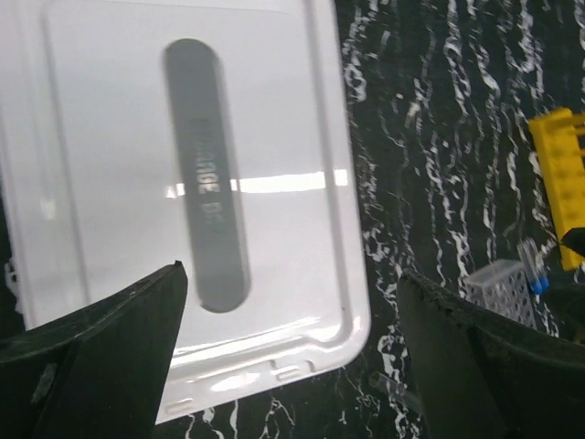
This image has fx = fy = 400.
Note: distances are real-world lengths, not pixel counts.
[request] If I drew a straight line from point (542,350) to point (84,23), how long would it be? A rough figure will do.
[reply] 254 millimetres.
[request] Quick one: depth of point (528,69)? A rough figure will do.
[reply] 571 millimetres.
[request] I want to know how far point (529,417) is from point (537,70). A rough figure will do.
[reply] 658 millimetres.
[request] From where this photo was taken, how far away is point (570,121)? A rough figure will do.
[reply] 536 millimetres.
